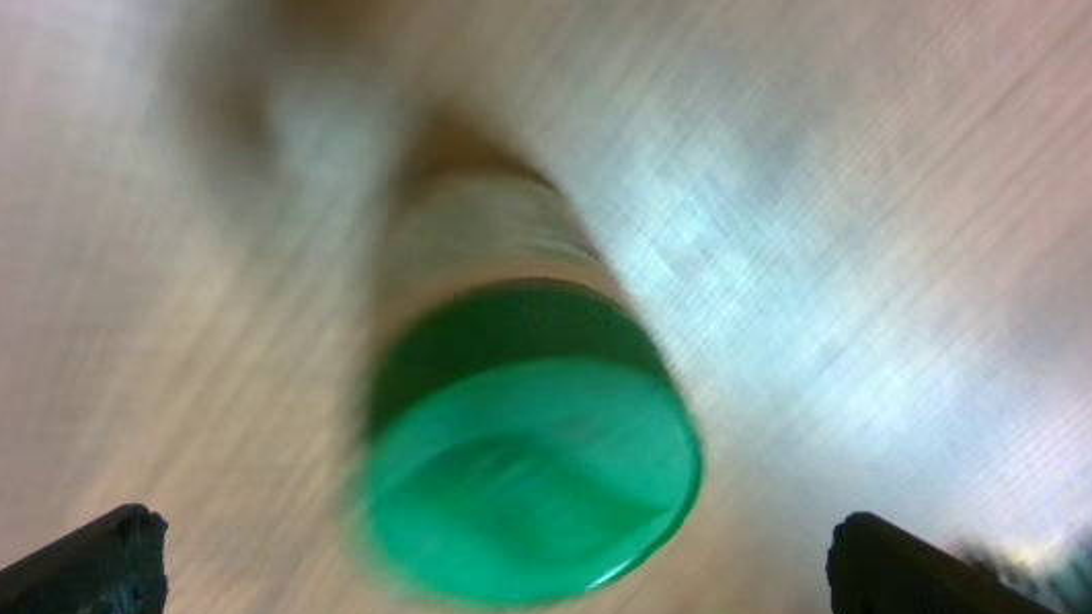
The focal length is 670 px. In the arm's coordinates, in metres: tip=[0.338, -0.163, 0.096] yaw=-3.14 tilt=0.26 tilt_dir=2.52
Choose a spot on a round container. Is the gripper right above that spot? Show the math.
Round container: at (534, 475)
Going straight down, the gripper lands at: (489, 454)
Offset right in the picture ≈ 0.008 m
Offset up in the picture ≈ -0.006 m
Picture right, in the arm's axes = (cos(yaw), sin(yaw)) = (cos(-3.14), sin(-3.14)) = (-1.000, -0.002)
Picture up, in the arm's axes = (-sin(yaw), cos(yaw)) = (0.002, -1.000)
Move = offset right × picture right + offset up × picture up = 0.008 × (-1.000, -0.002) + (-0.006) × (0.002, -1.000) = (-0.008, 0.006) m
New position = tip + move = (0.338, -0.163) + (-0.008, 0.006) = (0.330, -0.157) m
Distance to move = √((-0.008)² + 0.006²) = 0.010 m
Lined up (within 0.02 m)? 0.010 < 0.02, so yes
